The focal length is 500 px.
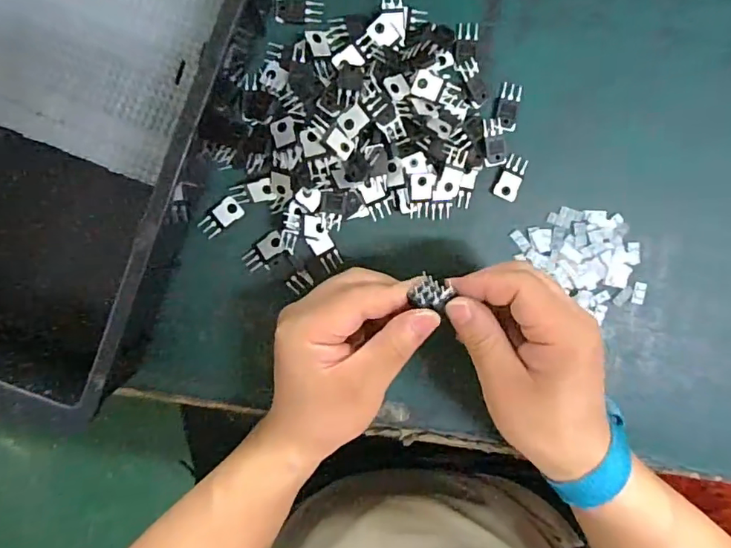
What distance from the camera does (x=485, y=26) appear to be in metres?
0.34

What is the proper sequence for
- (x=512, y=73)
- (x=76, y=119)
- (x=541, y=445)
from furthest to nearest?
(x=512, y=73) → (x=76, y=119) → (x=541, y=445)

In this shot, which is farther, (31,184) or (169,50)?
(31,184)

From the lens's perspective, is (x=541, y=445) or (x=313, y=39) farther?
(x=313, y=39)

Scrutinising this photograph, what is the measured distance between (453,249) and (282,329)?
138 mm

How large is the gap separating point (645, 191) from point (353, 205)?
0.681ft

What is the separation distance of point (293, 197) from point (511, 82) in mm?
166

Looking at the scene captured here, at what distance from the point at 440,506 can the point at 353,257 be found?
20.4 cm

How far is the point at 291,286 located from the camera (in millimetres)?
346

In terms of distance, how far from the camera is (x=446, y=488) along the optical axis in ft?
1.35

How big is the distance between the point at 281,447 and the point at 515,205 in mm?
222

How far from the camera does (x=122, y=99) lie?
11.78 inches

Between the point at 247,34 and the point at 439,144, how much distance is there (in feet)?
0.48

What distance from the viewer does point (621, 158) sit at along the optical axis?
1.164 feet

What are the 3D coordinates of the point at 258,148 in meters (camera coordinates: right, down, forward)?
(-0.070, -0.082, 0.328)

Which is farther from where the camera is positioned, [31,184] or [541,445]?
[31,184]

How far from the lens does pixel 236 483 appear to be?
30.4 cm

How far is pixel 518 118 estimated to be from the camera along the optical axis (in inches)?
13.49

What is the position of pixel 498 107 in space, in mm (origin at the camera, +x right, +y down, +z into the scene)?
(90, -113, 339)

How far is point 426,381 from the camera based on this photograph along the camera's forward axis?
36.2 cm

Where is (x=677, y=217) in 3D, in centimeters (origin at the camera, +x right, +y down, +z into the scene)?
(22.3, -4.1, 35.9)

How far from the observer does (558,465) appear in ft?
0.90

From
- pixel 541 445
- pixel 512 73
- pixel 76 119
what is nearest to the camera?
pixel 541 445
